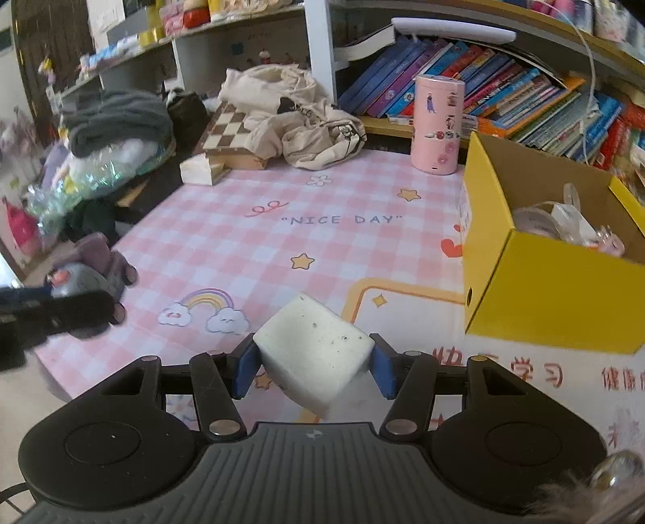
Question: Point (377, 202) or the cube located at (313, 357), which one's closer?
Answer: Should be the cube located at (313, 357).

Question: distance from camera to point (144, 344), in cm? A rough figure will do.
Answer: Point (144, 344) sits about 26 cm away.

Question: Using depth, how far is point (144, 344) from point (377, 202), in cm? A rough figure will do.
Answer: I'd say 34 cm.

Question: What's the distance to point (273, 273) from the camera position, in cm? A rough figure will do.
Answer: About 32 cm.

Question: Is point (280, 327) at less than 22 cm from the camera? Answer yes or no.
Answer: yes

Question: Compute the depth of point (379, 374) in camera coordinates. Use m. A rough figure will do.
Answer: Looks like 0.11 m.

